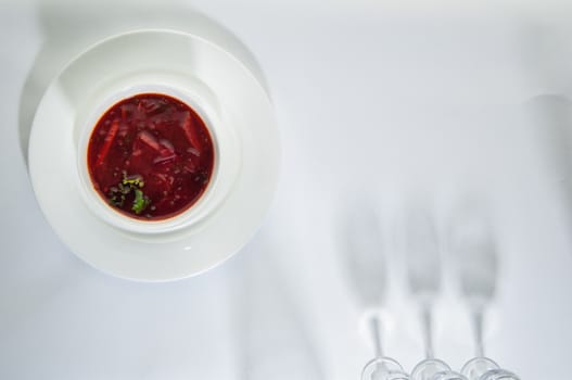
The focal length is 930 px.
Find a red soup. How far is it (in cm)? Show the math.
Location: (150, 156)
Edges: (103, 114), (198, 199)
Size in the image = √((198 − 103)² + (199 − 114)²) = 127 px
True size ≈ 12.1 cm
Distance from the camera = focal length × true size / size in the image = 930 × 12.1 / 127 = 88.6 cm
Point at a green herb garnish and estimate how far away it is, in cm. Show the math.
Location: (126, 189)
Edges: (112, 187), (150, 202)
Size in the image = √((150 − 112)² + (202 − 187)²) = 41 px
True size ≈ 3.9 cm
Distance from the camera = focal length × true size / size in the image = 930 × 3.9 / 41 = 88.5 cm
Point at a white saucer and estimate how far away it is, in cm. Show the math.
Location: (177, 75)
Edges: (94, 266), (212, 42)
Size in the image = √((212 − 94)² + (266 − 42)²) = 253 px
True size ≈ 24.2 cm
Distance from the camera = focal length × true size / size in the image = 930 × 24.2 / 253 = 89.0 cm
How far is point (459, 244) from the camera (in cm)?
93.9
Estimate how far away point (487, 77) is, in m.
0.95
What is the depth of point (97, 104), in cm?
87.4
